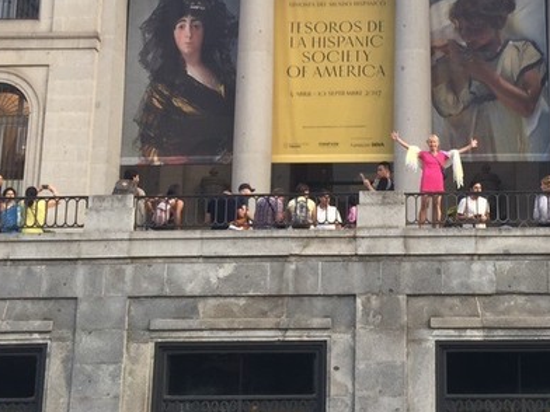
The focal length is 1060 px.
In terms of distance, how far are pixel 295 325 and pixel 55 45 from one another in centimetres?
1314

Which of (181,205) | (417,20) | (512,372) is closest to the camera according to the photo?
(512,372)

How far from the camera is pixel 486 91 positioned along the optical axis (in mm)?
24876

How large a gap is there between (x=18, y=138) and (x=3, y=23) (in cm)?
278

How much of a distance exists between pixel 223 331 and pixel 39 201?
4.04 m

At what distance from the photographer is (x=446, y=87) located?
25.1m

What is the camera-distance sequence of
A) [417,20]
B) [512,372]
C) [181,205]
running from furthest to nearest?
[417,20]
[181,205]
[512,372]

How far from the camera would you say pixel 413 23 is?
81.1 ft

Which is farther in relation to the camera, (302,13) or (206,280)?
(302,13)

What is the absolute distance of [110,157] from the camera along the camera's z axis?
998 inches

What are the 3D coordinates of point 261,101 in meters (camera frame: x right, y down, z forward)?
(-0.29, -2.45, 24.90)

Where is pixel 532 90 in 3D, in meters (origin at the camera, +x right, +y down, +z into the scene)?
(6.12, -2.76, 24.68)

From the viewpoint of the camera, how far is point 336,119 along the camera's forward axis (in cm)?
2542

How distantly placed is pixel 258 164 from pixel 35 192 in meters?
7.78

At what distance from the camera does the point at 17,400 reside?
15.4 m

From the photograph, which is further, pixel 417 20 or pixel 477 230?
pixel 417 20

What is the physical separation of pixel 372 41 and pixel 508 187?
16.0 ft

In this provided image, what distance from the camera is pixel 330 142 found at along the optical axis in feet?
83.0

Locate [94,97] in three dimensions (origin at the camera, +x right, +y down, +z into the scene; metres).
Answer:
(-4.12, -2.52, 25.13)

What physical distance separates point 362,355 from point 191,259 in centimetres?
279

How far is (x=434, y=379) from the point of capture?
14.2 metres

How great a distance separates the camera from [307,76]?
2574cm

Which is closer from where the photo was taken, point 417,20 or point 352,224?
point 352,224
